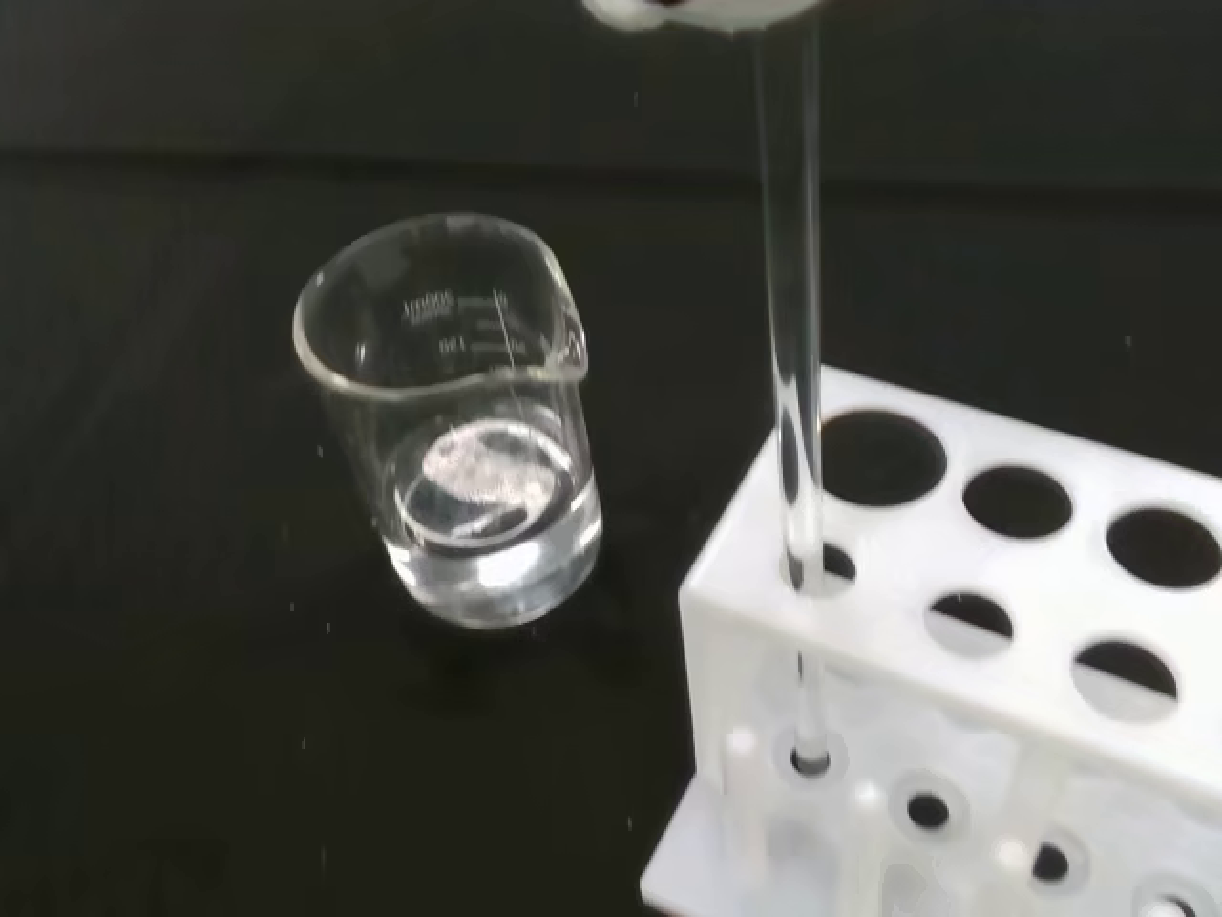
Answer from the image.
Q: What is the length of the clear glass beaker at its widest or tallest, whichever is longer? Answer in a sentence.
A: It measures roughly 11.6 cm.
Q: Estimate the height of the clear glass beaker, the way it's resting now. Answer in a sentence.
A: Its top is 9.9 cm up.
